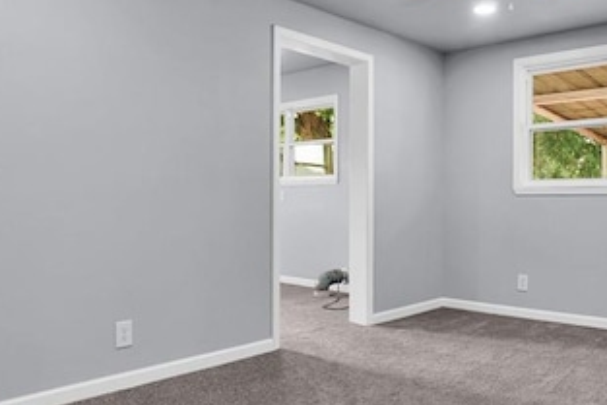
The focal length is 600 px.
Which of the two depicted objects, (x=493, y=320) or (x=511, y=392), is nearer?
(x=511, y=392)

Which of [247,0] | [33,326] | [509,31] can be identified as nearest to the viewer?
[33,326]

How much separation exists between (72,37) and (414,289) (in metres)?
3.42

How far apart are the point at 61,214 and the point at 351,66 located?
2.66 m

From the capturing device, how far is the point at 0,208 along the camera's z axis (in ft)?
9.82

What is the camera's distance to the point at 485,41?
5.16 m

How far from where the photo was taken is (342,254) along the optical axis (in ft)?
21.8

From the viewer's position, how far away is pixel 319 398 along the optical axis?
10.4 ft

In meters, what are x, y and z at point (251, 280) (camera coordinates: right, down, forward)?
(-0.32, 0.50, 4.03)

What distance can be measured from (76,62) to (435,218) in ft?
11.2

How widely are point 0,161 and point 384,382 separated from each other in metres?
2.24

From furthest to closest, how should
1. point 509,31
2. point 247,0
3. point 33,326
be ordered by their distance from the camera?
point 509,31
point 247,0
point 33,326

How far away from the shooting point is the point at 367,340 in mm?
4380

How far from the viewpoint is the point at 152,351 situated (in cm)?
356

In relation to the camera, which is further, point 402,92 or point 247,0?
point 402,92

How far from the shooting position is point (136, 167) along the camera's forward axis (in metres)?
3.47

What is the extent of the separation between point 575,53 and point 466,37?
916 millimetres

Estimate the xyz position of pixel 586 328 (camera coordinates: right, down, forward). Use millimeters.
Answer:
(2231, 990, 4544)

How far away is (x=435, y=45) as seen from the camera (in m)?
5.36

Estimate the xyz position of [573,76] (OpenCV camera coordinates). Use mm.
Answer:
(2315, -1079, 4889)

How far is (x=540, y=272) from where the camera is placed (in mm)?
4907

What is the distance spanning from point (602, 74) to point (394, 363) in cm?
296

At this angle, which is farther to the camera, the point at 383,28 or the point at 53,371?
the point at 383,28
